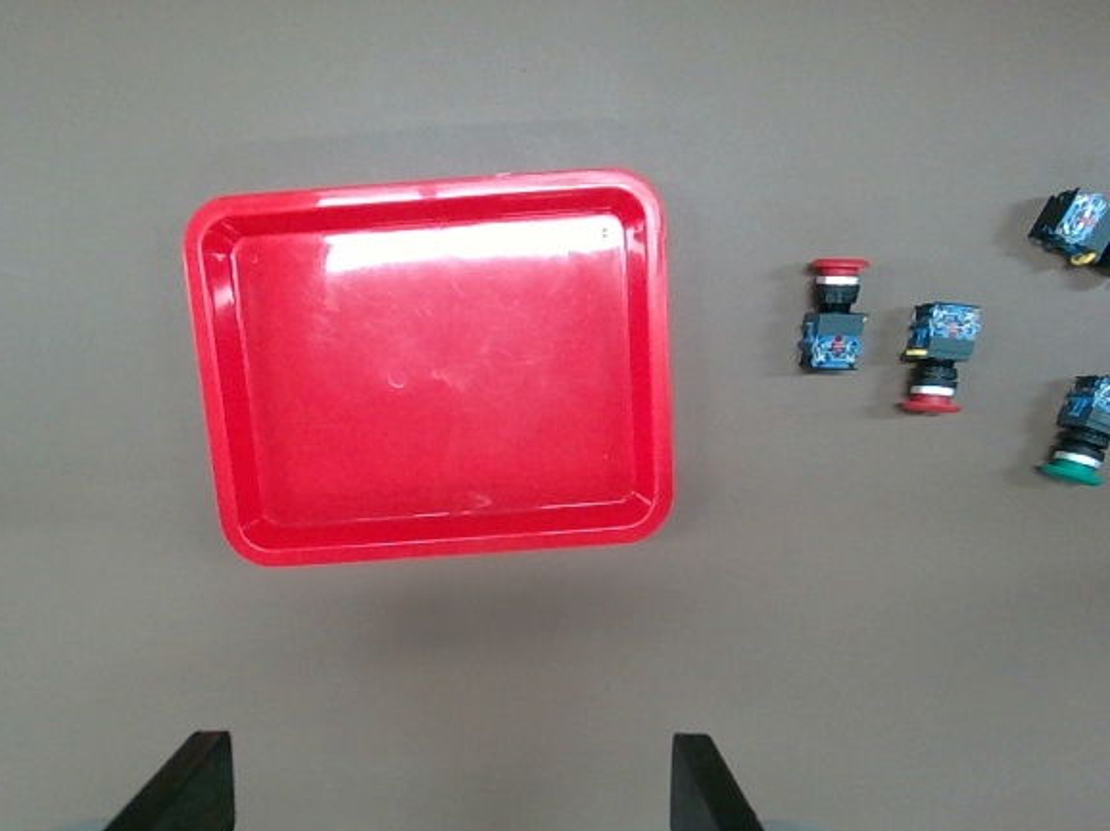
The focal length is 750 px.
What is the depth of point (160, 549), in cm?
58.8
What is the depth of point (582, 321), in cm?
55.0
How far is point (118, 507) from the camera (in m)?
0.580
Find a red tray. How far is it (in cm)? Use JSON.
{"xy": [440, 192], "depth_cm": 50.7}
